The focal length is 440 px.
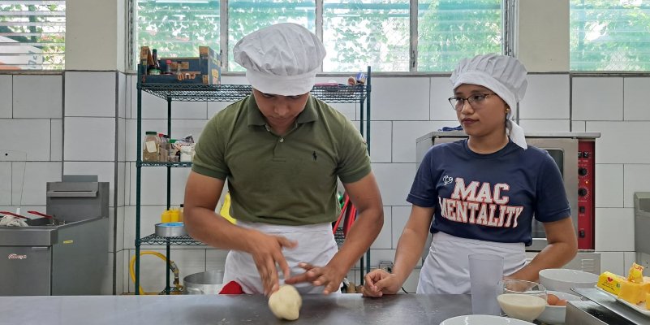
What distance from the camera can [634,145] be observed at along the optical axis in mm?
2799

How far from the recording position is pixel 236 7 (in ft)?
9.86

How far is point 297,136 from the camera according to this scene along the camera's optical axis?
1.28 metres

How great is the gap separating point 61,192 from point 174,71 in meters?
1.05

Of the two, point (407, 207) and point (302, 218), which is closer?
point (302, 218)

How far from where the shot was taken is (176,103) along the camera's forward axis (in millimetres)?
2861

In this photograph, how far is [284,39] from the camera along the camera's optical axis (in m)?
1.17

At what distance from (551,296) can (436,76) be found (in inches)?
85.8

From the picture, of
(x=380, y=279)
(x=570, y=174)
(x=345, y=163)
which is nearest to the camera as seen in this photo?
(x=380, y=279)

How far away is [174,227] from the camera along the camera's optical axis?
2480 millimetres

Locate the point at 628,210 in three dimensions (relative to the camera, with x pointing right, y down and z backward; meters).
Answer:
(1.94, 0.31, -2.80)

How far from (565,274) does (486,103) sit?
0.58 metres

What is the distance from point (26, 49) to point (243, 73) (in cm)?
146

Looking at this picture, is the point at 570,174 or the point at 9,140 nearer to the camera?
the point at 570,174

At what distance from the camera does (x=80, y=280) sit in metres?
2.38

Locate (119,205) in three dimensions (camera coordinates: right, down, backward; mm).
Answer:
(-1328, 276, -2830)

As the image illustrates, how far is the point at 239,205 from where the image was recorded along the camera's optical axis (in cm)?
132

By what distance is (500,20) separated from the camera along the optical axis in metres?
2.97

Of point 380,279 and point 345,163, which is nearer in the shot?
point 380,279

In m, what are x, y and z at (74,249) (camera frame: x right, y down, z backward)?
(-1.33, 0.46, -2.32)

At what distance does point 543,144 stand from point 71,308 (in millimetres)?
2202

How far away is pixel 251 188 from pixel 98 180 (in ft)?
6.37

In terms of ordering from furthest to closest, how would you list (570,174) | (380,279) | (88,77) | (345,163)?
(88,77)
(570,174)
(345,163)
(380,279)
